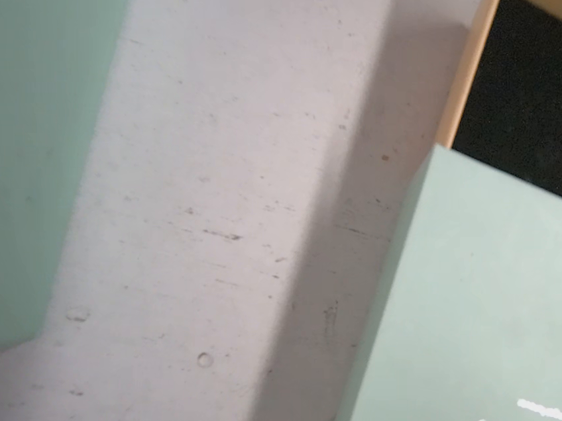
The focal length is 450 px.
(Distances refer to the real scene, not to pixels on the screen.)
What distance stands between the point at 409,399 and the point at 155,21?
0.334 ft

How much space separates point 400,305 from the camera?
85 mm

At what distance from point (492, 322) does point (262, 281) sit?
57 millimetres

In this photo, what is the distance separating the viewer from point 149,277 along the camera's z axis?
117 millimetres

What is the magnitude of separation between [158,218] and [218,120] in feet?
0.088

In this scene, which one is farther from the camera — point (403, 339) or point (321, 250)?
point (321, 250)

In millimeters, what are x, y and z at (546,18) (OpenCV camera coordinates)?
(69, -47, 107)

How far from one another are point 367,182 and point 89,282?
7.0cm

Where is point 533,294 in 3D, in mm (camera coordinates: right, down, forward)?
(52, 16, 82)

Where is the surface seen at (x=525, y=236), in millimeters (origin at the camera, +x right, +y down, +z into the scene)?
(51, 5, 83)

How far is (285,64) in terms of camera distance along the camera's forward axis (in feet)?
0.392

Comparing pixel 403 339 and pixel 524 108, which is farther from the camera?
pixel 524 108

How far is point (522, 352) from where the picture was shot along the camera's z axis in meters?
0.081

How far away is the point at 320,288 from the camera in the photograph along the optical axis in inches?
4.49

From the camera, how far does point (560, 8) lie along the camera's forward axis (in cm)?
10.4

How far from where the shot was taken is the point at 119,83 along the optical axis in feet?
0.400

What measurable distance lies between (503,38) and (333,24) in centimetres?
4.4

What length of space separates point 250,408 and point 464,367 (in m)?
0.056

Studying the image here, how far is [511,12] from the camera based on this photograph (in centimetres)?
10.8

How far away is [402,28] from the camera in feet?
0.386
